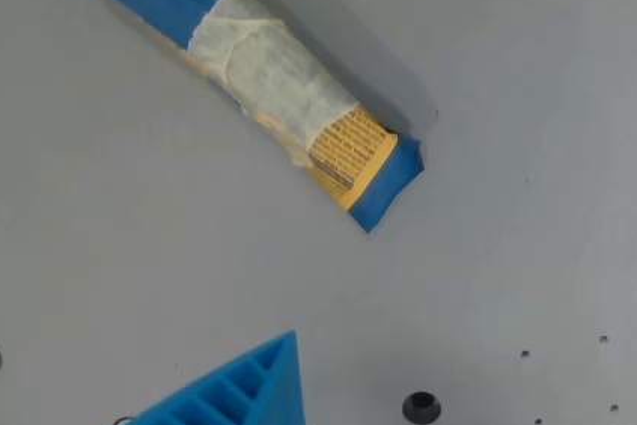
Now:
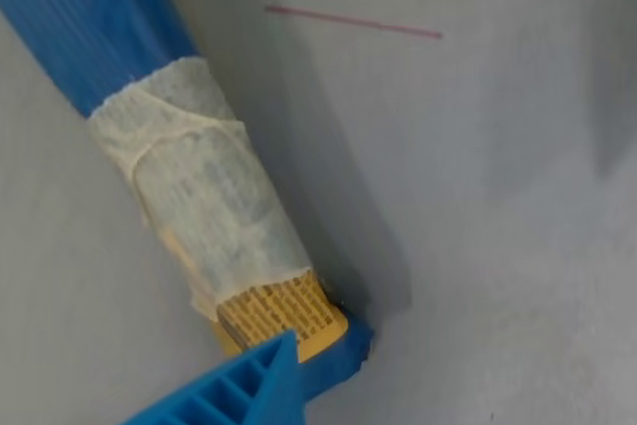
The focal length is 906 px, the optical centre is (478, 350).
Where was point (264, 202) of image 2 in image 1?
[312, 65]
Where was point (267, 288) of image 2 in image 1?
[335, 125]
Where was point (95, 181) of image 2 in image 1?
[205, 107]
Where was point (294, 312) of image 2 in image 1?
[358, 137]
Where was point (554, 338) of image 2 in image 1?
[547, 103]
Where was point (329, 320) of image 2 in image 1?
[383, 135]
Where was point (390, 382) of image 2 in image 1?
[445, 181]
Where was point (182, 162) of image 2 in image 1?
[253, 55]
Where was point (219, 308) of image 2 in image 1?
[310, 152]
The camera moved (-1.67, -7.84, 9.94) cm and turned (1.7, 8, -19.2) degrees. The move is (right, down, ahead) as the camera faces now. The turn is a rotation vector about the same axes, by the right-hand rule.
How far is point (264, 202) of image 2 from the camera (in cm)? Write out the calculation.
In image 1: (312, 65)
Lens distortion: small
Corrected for the turn = (312, 65) rotated by (-1.7, -8, 19.2) degrees = (284, 26)
Disparity in y = 26 − 202 = -176 px
Pixels from centre = 26 − 350 = -324 px
Depth = (focal length × move down − pixels from centre × move ahead) / disparity = (906 × (-7.84) − (-324) × 9.94) / (-176) = (-7103.04 − (-3220.56)) / (-176) = -3882.48 / (-176) = 22.1 cm
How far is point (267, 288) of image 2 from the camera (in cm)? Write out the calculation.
In image 1: (335, 125)
Lens distortion: small
Corrected for the turn = (335, 125) rotated by (-1.7, -8, 19.2) degrees = (286, 91)
Disparity in y = 91 − 288 = -197 px
Pixels from centre = 91 − 350 = -259 px
Depth = (focal length × move down − pixels from centre × move ahead) / disparity = (906 × (-7.84) − (-259) × 9.94) / (-197) = (-7103.04 − (-2574.46)) / (-197) = -4528.58 / (-197) = 23.0 cm
